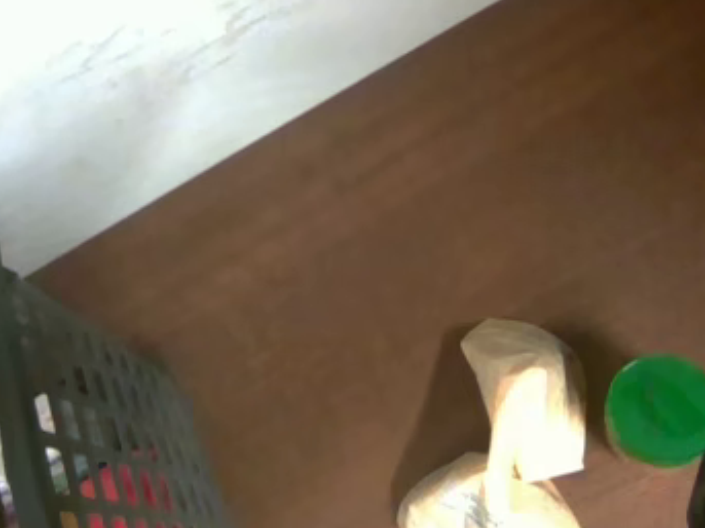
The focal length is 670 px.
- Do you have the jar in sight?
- yes
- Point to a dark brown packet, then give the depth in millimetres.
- I don't see the dark brown packet anywhere in the frame.
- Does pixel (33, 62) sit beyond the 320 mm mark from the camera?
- yes
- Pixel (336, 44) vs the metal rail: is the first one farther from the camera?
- No metal rail in view, so I can't say.
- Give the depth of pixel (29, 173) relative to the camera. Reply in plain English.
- Roughly 610 mm from the viewpoint.
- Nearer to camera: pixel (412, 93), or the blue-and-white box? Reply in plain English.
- This image doesn't seem to have a blue-and-white box in it.
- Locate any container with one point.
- (91, 407)
